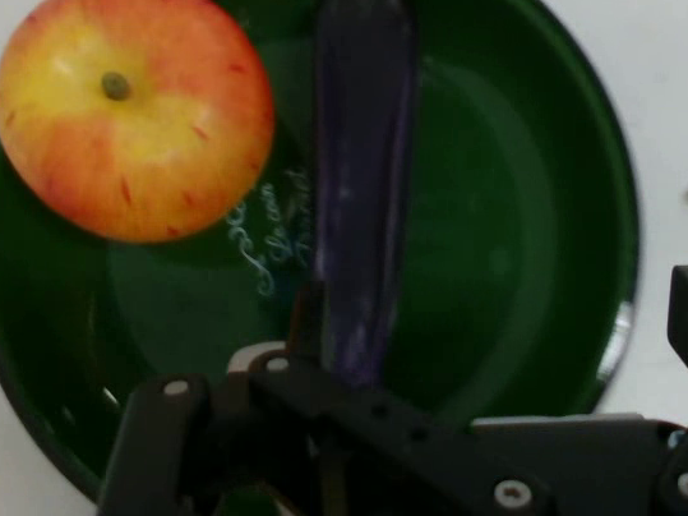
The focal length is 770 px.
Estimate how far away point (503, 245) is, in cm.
27.6
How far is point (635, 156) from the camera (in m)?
0.291
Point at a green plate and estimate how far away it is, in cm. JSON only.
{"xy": [536, 224], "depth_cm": 27.4}
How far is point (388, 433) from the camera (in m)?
0.108
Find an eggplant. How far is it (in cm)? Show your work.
Location: (363, 159)
Edge pixels: (315, 182), (409, 182)
Size in the image = 409 − 315 = 94 px
True size ≈ 3.1 cm
Depth = focal length × true size / size in the image = 770 × 3.1 / 94 = 25.4 cm
